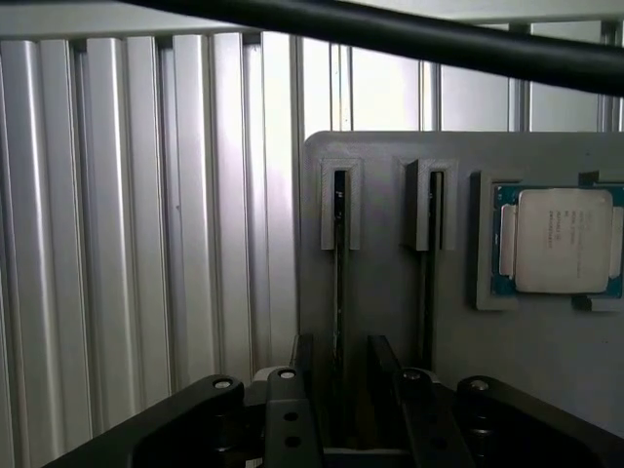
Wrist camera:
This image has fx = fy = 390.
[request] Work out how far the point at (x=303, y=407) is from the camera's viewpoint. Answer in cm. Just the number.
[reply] 9.0
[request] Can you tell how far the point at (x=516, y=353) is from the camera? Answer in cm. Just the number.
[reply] 16.9
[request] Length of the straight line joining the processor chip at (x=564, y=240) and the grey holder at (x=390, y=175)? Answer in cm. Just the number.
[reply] 7.4
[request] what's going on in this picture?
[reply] a black gripper is reaching toward a grey holder with narrow slots and a square processor chip, set on a ridged metal surface with a black cable across the top.
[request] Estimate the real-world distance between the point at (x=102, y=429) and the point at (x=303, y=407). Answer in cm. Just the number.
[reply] 14.9
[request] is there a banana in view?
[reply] no, there isn't one
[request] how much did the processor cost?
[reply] can't tell from the photo
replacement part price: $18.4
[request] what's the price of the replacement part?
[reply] $18.4
